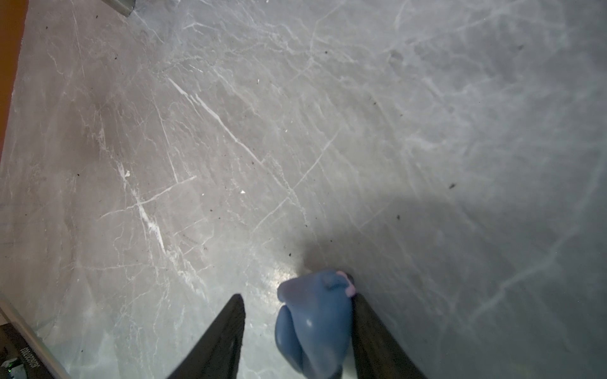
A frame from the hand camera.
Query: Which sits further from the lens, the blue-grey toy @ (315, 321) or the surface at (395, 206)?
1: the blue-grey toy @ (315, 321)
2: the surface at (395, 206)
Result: 2
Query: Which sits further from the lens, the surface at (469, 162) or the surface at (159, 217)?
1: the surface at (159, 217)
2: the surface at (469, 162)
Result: 1
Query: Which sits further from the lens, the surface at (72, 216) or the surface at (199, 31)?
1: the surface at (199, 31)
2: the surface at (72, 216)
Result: 2
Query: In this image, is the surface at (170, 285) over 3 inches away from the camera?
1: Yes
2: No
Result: 1
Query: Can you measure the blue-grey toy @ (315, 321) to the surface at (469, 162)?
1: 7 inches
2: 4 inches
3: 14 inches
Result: 2
